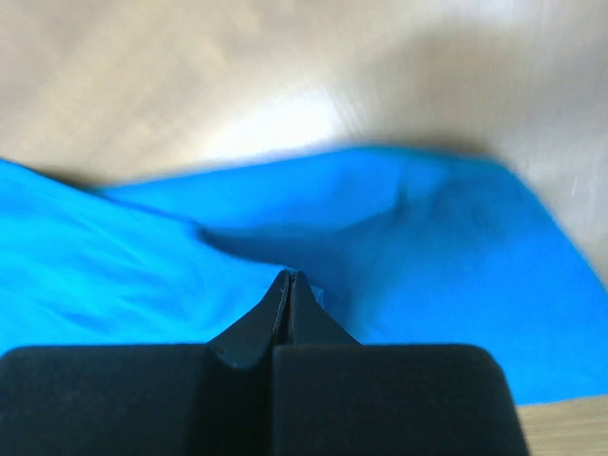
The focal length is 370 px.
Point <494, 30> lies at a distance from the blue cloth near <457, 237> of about 0.08 m.
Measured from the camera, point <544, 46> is 0.12 m away.
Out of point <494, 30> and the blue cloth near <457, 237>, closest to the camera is point <494, 30>.
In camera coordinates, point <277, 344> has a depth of 0.08 m.
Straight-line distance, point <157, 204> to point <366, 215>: 0.12 m.
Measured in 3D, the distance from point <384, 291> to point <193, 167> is 0.11 m.
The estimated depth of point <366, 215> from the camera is 0.16 m.
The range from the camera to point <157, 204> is 0.20 m.
